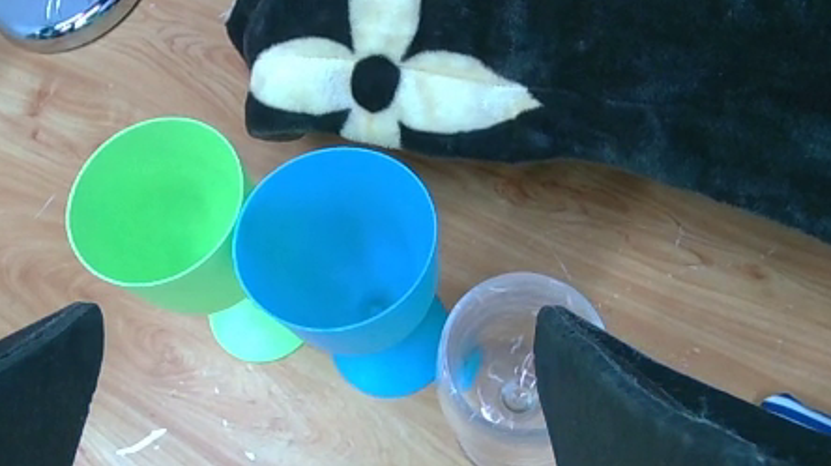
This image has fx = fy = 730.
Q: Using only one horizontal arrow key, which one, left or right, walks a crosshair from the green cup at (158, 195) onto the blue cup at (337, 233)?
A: right
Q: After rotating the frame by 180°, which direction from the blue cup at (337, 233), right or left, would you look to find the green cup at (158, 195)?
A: right
